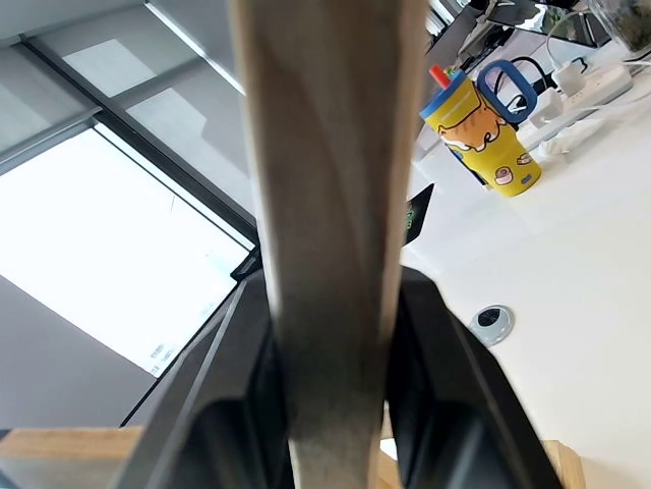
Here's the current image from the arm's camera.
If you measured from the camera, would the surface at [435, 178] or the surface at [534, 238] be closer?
The surface at [534, 238]
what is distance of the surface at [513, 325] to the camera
33.1 cm
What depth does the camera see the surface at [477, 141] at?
46.0 cm
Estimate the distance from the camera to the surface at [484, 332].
35.2 cm
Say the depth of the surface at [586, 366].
24.3 cm
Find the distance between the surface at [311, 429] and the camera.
7.2 cm
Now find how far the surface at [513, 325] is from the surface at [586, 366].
8.9 cm
